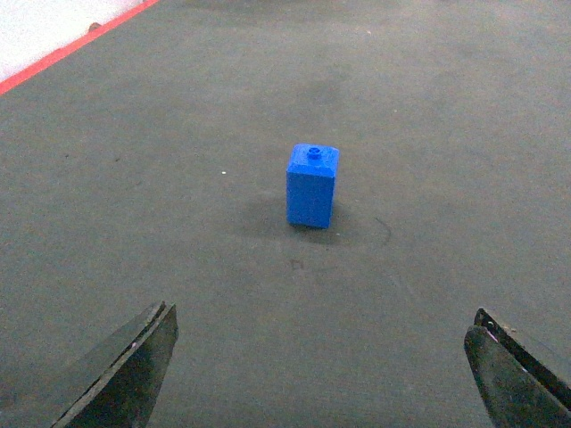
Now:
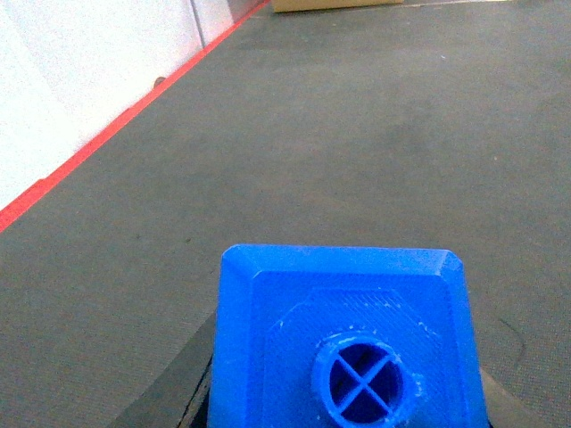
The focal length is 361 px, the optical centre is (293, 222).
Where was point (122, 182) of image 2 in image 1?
[51, 111]
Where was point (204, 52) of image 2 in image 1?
[144, 5]
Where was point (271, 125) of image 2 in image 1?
[206, 73]
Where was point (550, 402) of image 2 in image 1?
[399, 267]
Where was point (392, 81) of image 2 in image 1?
[321, 47]
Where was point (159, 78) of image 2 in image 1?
[94, 24]
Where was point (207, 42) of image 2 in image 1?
out of view
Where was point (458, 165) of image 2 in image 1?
[364, 114]
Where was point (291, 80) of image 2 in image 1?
[229, 38]
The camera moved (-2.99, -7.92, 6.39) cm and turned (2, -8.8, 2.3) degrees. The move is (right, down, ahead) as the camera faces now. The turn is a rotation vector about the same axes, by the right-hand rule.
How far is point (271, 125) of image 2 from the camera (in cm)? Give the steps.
Match in image 1: (206, 73)
Lens distortion: small
With the camera's turn undone = (206, 73) rotated by (-2, 8.8, -2.3) degrees = (258, 93)
Disparity in y = 93 - 125 = -32 px
Pixels from centre = 93 - 222 = -129 px
Depth = (focal length * move down - pixels from centre * move ahead) / disparity = (361 * (-7.92) - (-129) * 6.39) / (-32) = (-2859.12 - (-824.31)) / (-32) = -2034.81 / (-32) = 63.6 cm
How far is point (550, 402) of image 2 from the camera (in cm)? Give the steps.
Match in image 1: (399, 267)
Lens distortion: small
With the camera's turn undone = (399, 267) rotated by (-2, 8.8, -2.3) degrees = (465, 277)
Disparity in y = 277 - 402 = -125 px
Pixels from centre = 277 - 222 = 55 px
Depth = (focal length * move down - pixels from centre * move ahead) / disparity = (361 * (-7.92) - 55 * 6.39) / (-125) = (-2859.12 - 351.45) / (-125) = -3210.57 / (-125) = 25.7 cm
